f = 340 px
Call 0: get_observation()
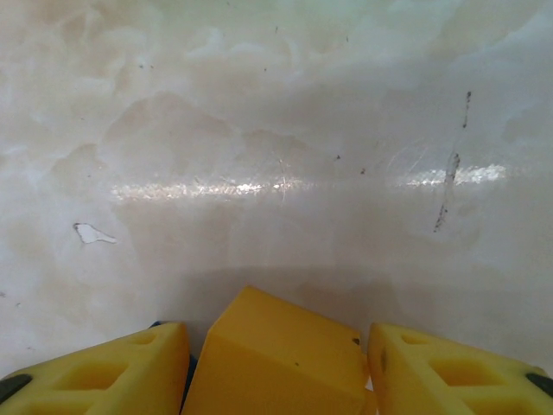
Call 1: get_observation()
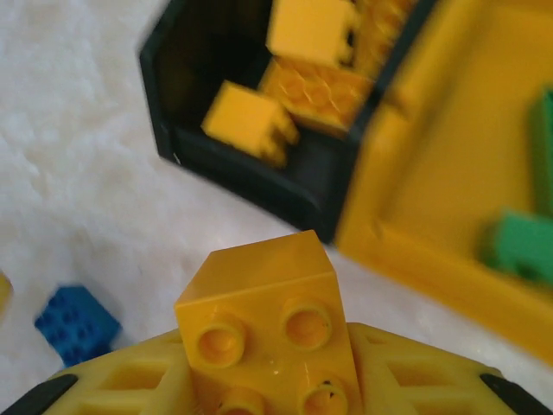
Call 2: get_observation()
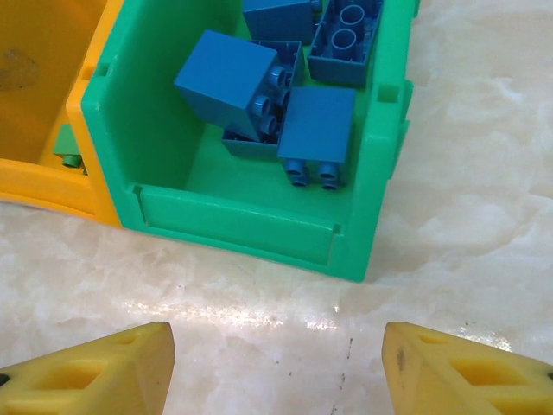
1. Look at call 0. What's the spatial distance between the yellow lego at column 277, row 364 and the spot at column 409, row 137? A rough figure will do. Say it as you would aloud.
Sixty-nine millimetres
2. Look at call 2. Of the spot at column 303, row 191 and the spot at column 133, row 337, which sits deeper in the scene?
The spot at column 303, row 191
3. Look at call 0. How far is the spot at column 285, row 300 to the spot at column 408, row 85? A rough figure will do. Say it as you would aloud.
Seventy-two millimetres
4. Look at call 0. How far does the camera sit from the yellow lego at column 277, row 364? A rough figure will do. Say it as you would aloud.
Eighty millimetres
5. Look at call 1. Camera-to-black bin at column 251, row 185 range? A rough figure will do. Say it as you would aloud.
One hundred seventy-nine millimetres
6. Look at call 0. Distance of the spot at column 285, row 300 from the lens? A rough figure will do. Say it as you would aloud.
One hundred seven millimetres
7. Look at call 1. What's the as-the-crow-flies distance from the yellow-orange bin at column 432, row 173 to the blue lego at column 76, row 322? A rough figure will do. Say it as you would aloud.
Two hundred thirty-one millimetres
